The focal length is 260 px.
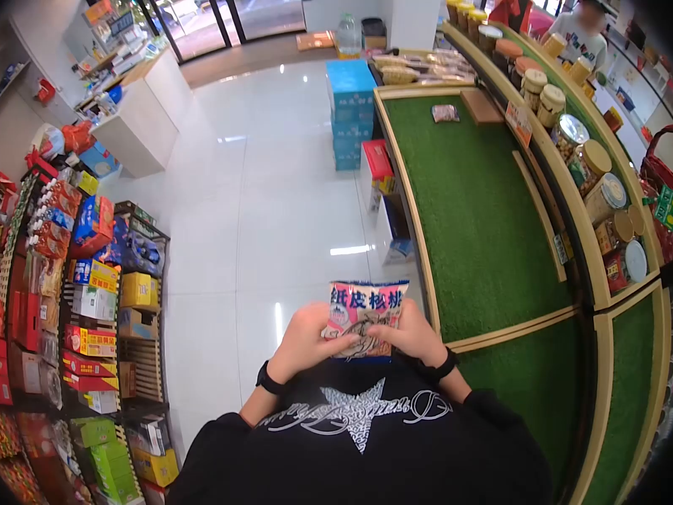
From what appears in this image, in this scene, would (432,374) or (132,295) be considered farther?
(132,295)

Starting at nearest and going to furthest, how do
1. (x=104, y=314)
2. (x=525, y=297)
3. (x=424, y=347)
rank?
1. (x=424, y=347)
2. (x=525, y=297)
3. (x=104, y=314)

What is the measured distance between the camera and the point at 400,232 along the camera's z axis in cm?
121.9

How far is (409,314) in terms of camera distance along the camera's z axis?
0.314 meters

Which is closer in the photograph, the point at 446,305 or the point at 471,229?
the point at 446,305

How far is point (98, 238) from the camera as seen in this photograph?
0.908m

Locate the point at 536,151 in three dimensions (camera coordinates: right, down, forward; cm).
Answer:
(54.5, -26.4, 49.9)

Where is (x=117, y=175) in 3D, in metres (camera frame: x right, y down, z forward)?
(-2.242, -0.786, 1.853)

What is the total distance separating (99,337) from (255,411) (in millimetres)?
1150

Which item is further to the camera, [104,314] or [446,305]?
[104,314]

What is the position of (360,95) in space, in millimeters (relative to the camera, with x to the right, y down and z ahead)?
(134, -799, 1142)

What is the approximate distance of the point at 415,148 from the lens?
3.234 ft

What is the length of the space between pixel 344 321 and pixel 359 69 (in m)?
1.406

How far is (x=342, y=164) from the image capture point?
1.625 m

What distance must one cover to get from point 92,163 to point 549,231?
3631mm

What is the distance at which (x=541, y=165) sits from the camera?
1.630 feet

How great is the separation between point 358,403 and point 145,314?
1543mm

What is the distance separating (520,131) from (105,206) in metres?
1.851

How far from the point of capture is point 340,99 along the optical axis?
3.804 feet

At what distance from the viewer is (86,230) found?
852 millimetres

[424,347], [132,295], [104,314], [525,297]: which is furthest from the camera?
[132,295]

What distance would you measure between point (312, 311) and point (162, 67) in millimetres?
2598

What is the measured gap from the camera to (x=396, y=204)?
119.5cm
